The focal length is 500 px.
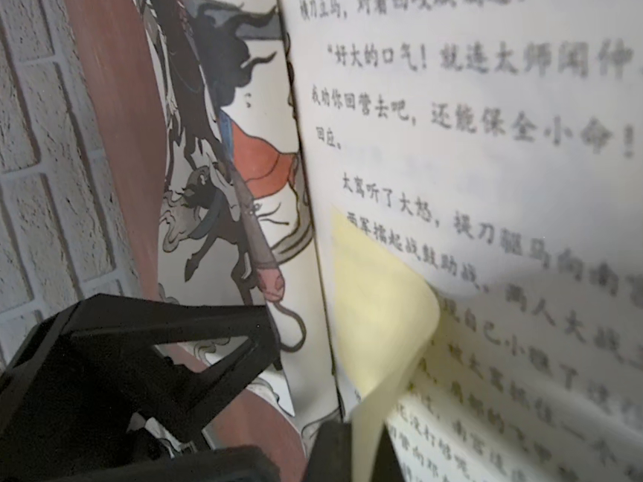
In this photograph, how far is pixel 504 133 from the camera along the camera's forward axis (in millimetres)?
69

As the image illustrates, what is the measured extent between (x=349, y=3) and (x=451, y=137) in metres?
0.031

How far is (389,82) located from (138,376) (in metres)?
0.164

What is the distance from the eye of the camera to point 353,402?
15.9cm

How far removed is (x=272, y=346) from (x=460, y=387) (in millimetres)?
99

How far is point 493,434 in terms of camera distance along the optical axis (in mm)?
102

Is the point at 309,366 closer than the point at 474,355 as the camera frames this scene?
No

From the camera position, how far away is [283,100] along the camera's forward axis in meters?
0.119

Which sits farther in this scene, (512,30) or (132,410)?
(132,410)

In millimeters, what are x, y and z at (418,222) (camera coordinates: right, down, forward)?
(19, -4, 96)

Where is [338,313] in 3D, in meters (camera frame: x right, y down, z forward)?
(0.005, 0.018, 0.143)

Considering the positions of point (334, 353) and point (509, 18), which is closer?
point (509, 18)

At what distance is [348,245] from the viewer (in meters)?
0.124

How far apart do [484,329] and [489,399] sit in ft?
0.051

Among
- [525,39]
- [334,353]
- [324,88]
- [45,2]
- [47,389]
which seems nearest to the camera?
[525,39]

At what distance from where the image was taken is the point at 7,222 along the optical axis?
2.052ft

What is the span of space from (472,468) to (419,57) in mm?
83

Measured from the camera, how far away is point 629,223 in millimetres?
60

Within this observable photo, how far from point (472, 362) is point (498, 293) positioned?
0.064 ft

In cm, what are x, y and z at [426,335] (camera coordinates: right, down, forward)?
(2.2, 1.8, 10.5)

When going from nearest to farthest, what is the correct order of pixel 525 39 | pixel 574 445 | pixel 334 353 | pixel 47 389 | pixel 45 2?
pixel 525 39 < pixel 574 445 < pixel 334 353 < pixel 47 389 < pixel 45 2

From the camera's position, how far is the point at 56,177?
63.6 cm

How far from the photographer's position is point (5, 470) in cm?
17.3
